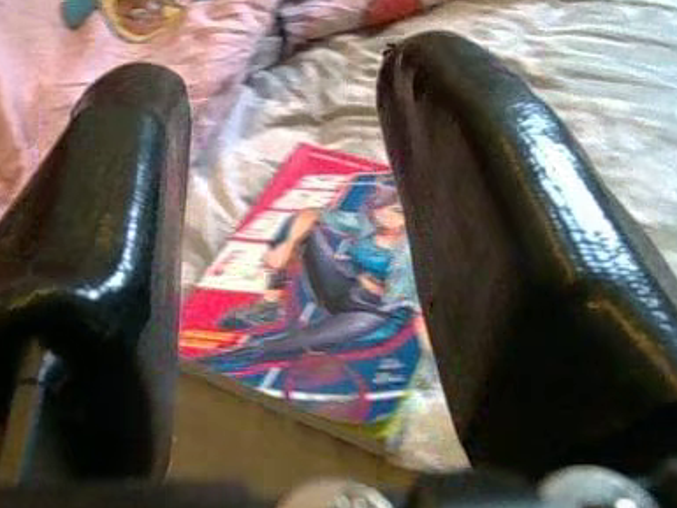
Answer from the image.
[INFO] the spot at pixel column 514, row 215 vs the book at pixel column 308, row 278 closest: the spot at pixel column 514, row 215
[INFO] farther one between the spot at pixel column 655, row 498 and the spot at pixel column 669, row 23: the spot at pixel column 669, row 23
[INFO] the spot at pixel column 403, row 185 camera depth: 9.8 cm
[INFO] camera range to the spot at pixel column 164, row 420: 8.4 cm
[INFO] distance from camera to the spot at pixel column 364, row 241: 45.4 cm
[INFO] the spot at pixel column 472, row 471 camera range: 6.4 cm
